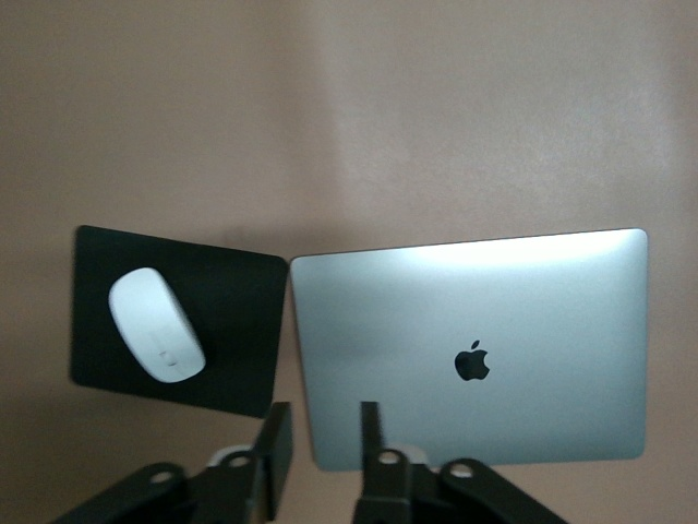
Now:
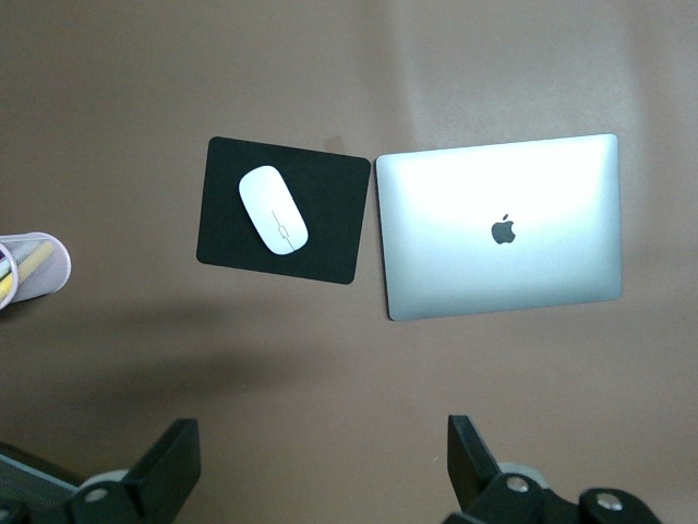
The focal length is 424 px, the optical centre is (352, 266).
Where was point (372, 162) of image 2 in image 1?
[288, 263]
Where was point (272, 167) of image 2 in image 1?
[153, 270]
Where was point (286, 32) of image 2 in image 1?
[167, 82]
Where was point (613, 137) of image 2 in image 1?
[640, 232]
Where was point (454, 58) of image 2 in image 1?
[404, 116]
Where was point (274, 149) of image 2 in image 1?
[158, 242]
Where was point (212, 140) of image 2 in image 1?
[77, 229]
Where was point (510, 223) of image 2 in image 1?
[482, 353]
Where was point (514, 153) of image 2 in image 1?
[490, 254]
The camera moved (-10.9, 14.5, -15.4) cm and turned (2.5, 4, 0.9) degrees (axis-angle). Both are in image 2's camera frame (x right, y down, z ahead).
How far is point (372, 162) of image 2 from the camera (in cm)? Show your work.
Same point in image 1: (288, 263)
Lens distortion: small
With the camera's turn undone = (288, 263) rotated by (-2.5, -4, -0.9) degrees = (257, 283)
Disparity in y = 283 − 162 = 121 px
Pixels from centre = 283 − 266 = 17 px
Depth = (focal length × move down − pixels from centre × move ahead) ÷ disparity = (424 × 14.5 − 17 × (-15.4)) ÷ 121 = (6148 − (-261.8)) ÷ 121 = 6409.8 ÷ 121 = 53.0 cm
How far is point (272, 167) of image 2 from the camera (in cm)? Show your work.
Same point in image 1: (153, 270)
Lens distortion: small
With the camera's turn undone = (153, 270) rotated by (-2.5, -4, -0.9) degrees = (115, 292)
Disparity in x = 115 − 272 = -157 px
Pixels from centre = 115 − 352 = -237 px
Depth = (focal length × move right − pixels from centre × move ahead) ÷ disparity = (424 × (-10.9) − (-237) × (-15.4)) ÷ (-157) = (-4621.6 − 3649.8) ÷ (-157) = -8271.4 ÷ (-157) = 52.7 cm
